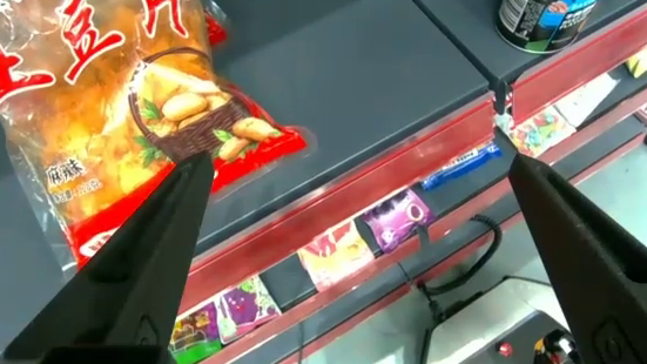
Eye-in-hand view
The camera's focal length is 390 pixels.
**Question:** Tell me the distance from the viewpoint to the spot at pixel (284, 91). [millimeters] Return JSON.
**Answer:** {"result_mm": 315}

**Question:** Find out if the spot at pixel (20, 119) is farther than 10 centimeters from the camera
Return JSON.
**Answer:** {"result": true}

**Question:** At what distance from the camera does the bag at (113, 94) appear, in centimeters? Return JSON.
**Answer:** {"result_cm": 23.8}

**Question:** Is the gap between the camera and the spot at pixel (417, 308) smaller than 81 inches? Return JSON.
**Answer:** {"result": true}

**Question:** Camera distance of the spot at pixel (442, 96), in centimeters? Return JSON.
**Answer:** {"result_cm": 29.9}

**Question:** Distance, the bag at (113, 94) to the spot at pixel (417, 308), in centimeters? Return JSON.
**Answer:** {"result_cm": 100.8}

